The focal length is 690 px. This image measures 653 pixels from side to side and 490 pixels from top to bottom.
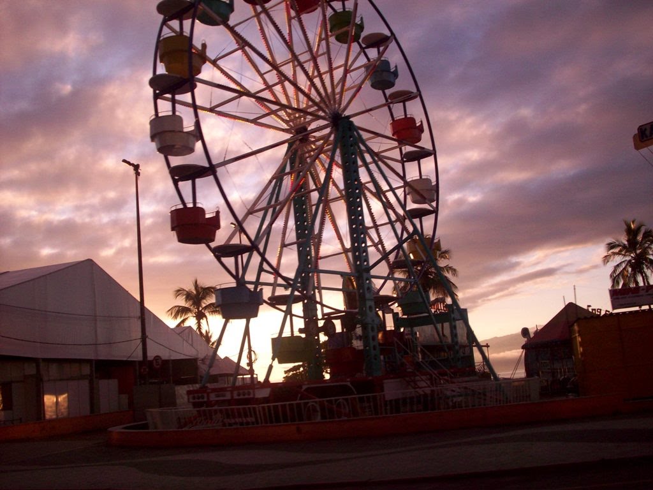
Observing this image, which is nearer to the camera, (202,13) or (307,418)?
(307,418)

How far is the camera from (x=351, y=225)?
21141 millimetres

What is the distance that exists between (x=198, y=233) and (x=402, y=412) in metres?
8.27

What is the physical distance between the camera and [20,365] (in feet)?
93.1

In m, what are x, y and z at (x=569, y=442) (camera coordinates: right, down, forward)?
(3.75, 3.04, 10.72)

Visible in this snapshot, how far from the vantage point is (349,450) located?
1249cm

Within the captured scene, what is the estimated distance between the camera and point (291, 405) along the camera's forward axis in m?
17.6

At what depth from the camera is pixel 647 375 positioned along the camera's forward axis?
17.1 meters

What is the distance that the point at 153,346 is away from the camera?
1437 inches

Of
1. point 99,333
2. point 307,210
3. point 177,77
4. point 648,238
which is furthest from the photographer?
point 648,238

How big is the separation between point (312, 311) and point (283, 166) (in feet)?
17.4

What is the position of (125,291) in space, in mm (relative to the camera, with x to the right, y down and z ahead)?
(-10281, 2403, 35625)

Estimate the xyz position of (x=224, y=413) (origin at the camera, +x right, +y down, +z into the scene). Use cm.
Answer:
(-255, 421, 1741)

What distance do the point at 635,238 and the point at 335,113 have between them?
104ft

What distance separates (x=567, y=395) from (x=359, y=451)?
554 inches

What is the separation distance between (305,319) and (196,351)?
20.0m

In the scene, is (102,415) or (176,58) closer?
(176,58)

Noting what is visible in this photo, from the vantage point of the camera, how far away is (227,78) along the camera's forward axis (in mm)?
22672

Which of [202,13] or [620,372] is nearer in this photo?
[620,372]

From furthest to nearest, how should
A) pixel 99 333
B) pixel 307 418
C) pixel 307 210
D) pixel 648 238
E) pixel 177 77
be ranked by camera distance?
pixel 648 238 → pixel 99 333 → pixel 307 210 → pixel 177 77 → pixel 307 418

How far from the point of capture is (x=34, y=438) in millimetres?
23969

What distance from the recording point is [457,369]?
2045 cm

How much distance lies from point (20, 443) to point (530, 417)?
15.8m
